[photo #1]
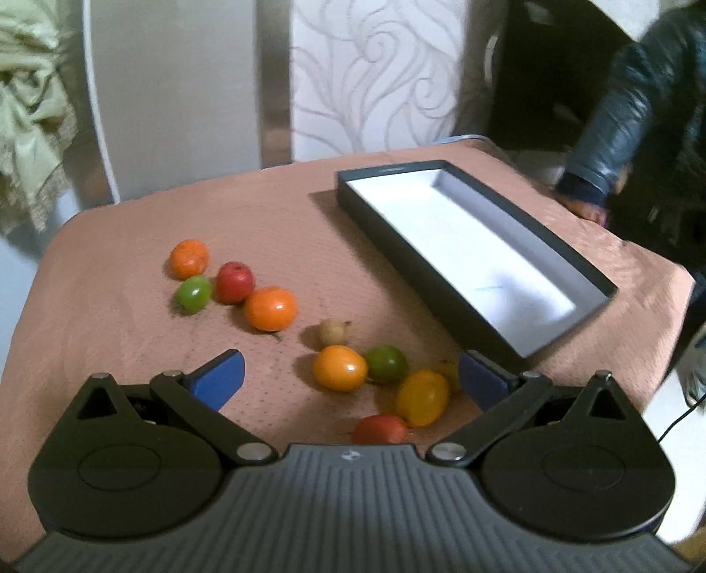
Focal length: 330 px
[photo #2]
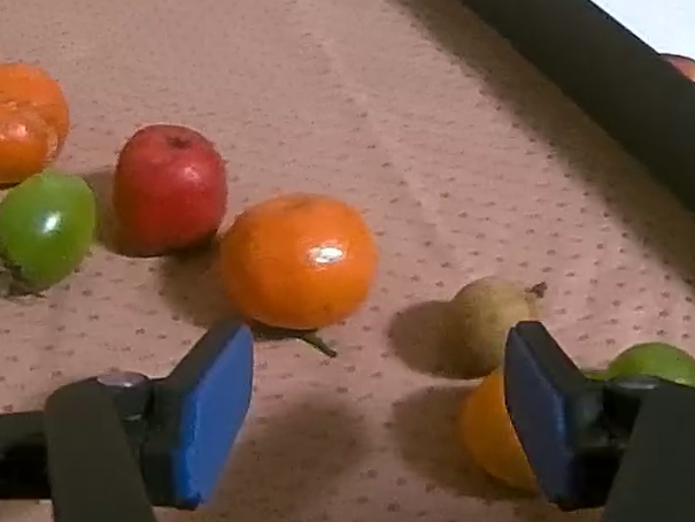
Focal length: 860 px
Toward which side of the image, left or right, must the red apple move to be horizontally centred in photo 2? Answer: Right.
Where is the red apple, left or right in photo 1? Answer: Left.
